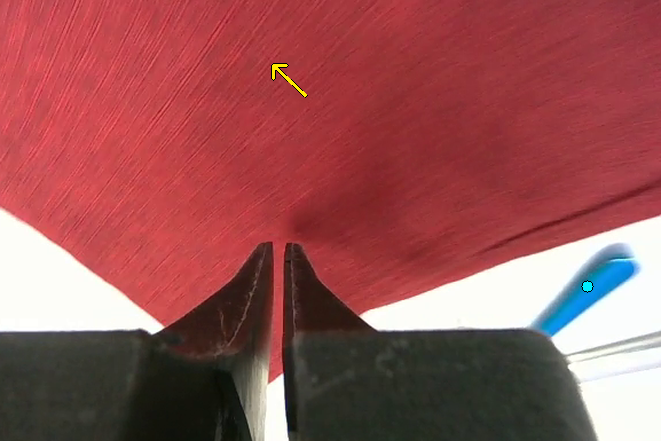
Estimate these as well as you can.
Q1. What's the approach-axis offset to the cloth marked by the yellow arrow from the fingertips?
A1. 22 mm

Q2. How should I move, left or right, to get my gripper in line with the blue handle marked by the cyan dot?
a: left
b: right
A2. b

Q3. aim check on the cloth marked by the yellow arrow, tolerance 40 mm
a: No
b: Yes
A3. a

